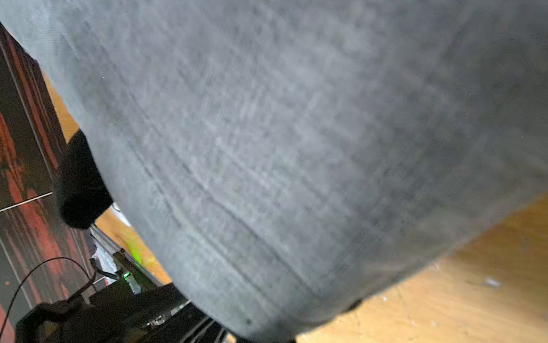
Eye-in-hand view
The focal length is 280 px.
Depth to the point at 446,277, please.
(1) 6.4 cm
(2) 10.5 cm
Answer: 2
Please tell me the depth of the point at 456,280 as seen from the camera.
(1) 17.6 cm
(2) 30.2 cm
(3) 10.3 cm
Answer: 3
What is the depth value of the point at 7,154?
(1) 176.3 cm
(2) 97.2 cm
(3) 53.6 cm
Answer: 3
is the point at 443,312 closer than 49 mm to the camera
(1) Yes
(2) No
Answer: 2
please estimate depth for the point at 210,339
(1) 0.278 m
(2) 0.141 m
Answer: 2
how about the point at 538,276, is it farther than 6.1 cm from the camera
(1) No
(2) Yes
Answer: 2
